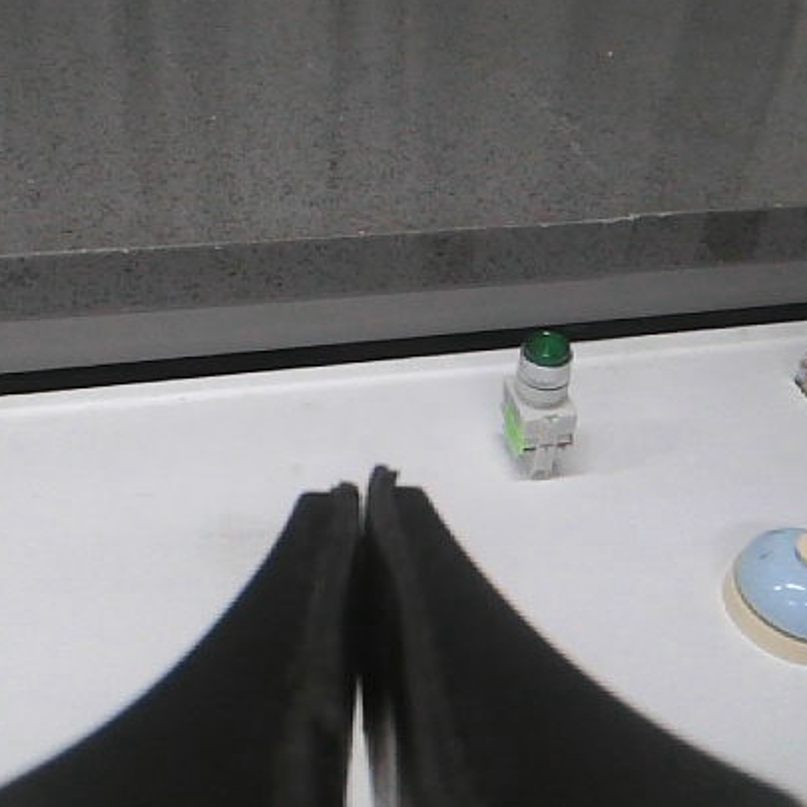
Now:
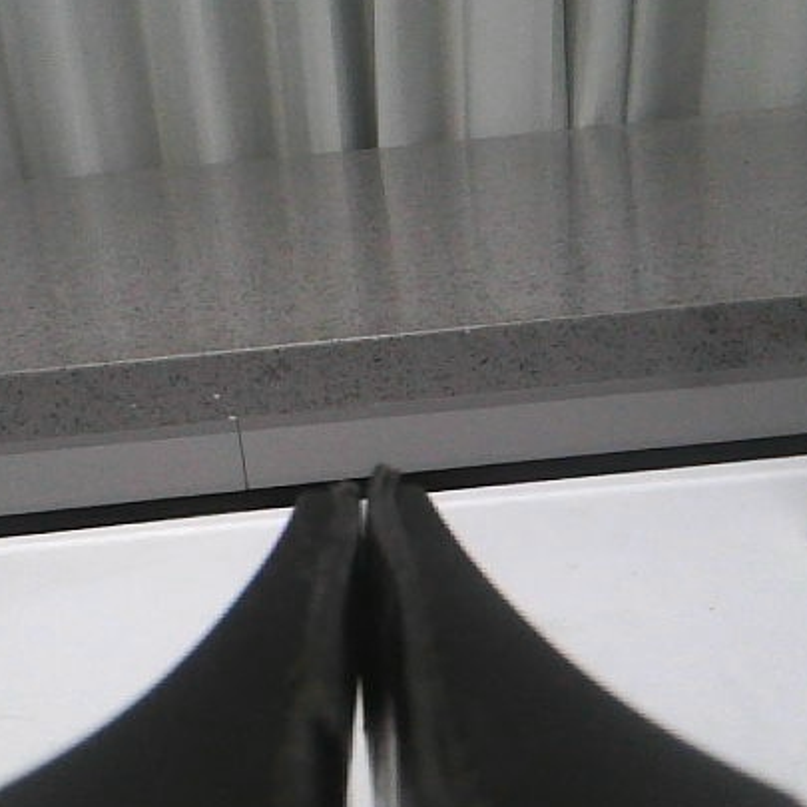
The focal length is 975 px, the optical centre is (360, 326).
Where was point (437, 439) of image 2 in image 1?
[185, 334]
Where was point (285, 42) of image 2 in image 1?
out of view
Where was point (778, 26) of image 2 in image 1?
out of view
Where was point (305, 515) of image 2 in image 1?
on the gripper
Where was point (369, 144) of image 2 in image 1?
out of view
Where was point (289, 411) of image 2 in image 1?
[36, 313]
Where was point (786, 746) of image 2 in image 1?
hidden
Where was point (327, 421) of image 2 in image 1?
[76, 319]
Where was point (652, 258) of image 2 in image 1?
[400, 155]
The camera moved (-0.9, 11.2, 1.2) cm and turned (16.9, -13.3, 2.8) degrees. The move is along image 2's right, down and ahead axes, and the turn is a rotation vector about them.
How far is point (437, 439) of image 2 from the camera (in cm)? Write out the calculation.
Match in image 1: (185, 334)
Lens distortion: small
Without the rotation = (185, 334) rotated by (-16.9, 13.3, -2.8) degrees = (420, 633)
Disparity in y = 633 - 439 = 194 px
Pixels from centre = 633 - 326 = 307 px
Depth = (focal length · move down - pixels from centre · move ahead) / disparity = (975 · 11.2 - 307 · 1.2) / 194 = (10920 - 368.4) / 194 = 10551.6 / 194 = 54.4 cm
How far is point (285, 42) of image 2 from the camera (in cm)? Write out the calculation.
Match in image 1: out of view, so can't triangulate
Depth ≈ 109.4 cm
